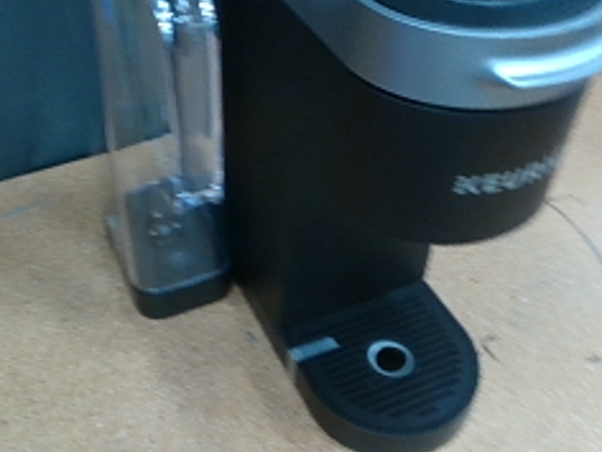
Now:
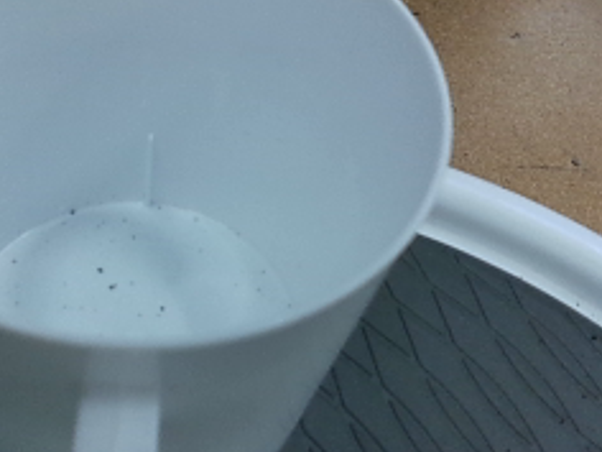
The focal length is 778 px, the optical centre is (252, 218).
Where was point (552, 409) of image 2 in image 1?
out of view
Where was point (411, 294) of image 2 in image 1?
out of view
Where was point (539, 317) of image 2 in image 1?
out of view
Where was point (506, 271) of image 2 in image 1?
out of view
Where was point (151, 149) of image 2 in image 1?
out of view
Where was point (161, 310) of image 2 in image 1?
out of view
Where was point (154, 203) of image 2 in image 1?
out of view
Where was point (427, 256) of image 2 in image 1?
out of view
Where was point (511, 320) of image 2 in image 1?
out of view
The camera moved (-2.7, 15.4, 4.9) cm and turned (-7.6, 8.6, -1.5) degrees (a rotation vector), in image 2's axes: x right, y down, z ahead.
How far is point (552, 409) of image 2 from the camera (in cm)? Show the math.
In image 1: out of view, so can't triangulate
Depth ≈ 16.2 cm
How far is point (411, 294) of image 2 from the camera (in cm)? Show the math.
In image 1: out of view, so can't triangulate
Depth ≈ 17.4 cm
